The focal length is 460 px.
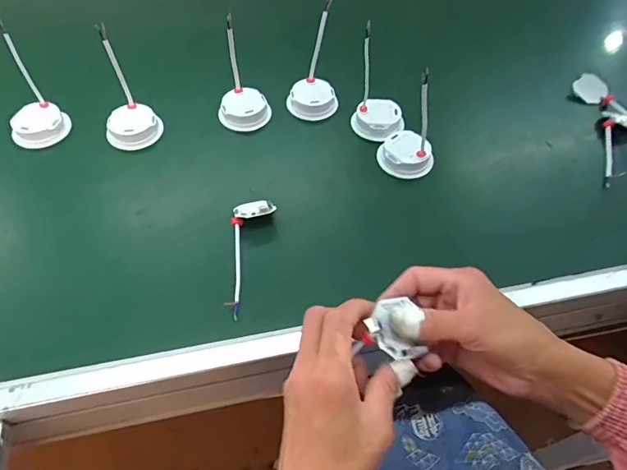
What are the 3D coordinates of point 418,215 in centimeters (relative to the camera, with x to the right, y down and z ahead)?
(22.2, -4.1, 96.7)

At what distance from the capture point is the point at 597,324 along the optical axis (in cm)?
62.4

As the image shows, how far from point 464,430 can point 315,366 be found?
0.42 m

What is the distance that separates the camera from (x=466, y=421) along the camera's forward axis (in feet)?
2.09

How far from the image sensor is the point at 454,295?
0.36 m

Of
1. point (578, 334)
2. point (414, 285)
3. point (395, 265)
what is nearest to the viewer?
point (414, 285)

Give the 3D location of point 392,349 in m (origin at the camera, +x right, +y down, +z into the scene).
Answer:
(0.061, 0.088, 0.353)

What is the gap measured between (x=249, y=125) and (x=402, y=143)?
0.20 meters

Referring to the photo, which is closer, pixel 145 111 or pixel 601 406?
pixel 601 406

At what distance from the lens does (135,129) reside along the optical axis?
59.3 centimetres

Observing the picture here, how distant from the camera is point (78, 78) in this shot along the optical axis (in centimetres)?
90.6

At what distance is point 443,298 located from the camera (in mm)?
375

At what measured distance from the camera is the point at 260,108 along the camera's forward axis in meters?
0.63

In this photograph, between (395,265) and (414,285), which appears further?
(395,265)

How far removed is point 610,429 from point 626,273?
0.750 feet

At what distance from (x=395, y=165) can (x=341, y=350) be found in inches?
12.58

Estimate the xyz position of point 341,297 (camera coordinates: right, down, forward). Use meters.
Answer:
(0.058, 0.128, 0.945)

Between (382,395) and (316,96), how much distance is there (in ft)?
1.43

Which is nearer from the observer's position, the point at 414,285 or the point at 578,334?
the point at 414,285

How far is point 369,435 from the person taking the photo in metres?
0.30

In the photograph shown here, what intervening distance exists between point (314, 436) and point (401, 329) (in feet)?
0.34

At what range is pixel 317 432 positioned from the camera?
11.41 inches

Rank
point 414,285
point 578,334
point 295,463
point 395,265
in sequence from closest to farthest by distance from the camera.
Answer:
1. point 295,463
2. point 414,285
3. point 578,334
4. point 395,265
